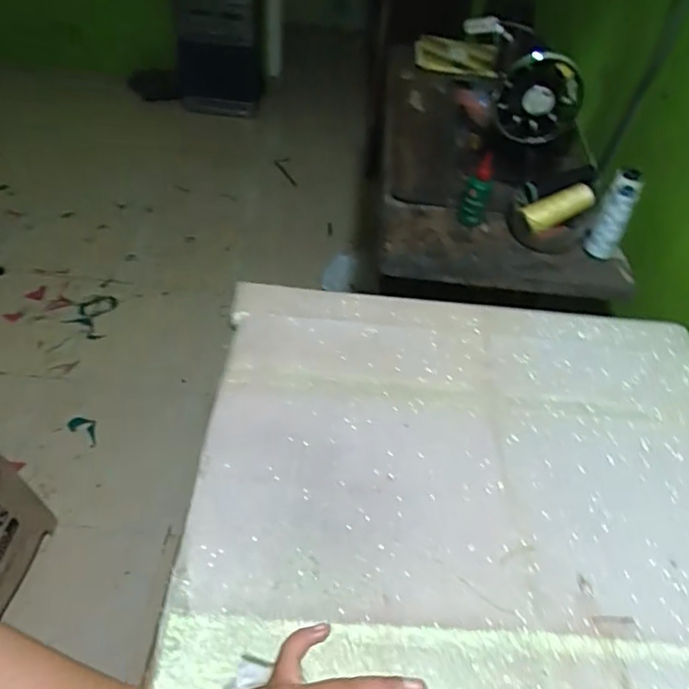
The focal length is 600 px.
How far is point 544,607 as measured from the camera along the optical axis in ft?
1.78

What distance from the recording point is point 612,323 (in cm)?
79.7

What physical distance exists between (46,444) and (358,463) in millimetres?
1096

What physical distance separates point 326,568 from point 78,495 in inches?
39.73

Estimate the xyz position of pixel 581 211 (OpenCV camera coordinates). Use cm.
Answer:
(35.2, -19.7, 88.7)

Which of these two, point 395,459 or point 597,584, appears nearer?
point 597,584

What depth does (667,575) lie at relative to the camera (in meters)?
0.57

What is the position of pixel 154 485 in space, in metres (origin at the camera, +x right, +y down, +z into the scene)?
(-0.447, 0.332, 1.407)

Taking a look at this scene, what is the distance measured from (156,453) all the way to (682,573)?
119.3 centimetres

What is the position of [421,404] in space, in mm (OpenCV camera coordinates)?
(89, 70, 698)

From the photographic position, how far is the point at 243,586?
53.7 cm

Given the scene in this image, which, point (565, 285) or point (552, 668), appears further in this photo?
point (565, 285)

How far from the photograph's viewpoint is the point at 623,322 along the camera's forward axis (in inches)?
31.58

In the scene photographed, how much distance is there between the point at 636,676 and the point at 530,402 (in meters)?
0.29

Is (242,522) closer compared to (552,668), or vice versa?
(552,668)

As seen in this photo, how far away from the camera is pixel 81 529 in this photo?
1314 millimetres

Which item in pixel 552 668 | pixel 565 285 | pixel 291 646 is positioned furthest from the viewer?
pixel 565 285

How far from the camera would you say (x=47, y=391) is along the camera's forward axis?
5.148 feet

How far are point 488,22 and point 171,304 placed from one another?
116.9 centimetres

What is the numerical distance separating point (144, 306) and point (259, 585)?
4.622 feet

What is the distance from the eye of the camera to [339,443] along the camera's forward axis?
2.147 feet

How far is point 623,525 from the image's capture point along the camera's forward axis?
605mm

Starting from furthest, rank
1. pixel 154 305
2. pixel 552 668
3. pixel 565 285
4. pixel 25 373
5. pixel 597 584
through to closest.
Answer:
pixel 154 305 → pixel 25 373 → pixel 565 285 → pixel 597 584 → pixel 552 668
